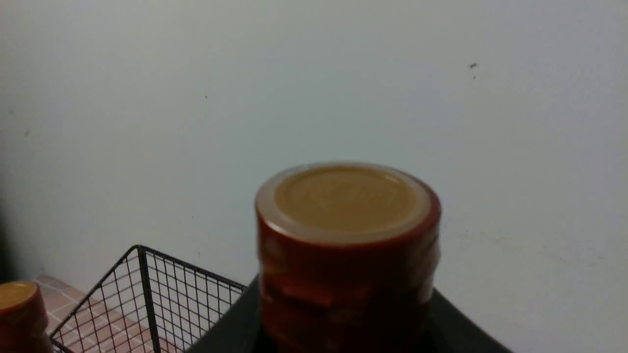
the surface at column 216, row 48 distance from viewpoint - 0.444m.
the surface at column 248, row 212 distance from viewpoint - 0.489m.
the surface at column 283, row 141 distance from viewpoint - 0.428m.
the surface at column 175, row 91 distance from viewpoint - 0.498m.
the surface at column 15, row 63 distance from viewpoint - 0.657m.
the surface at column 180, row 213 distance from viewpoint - 0.560m.
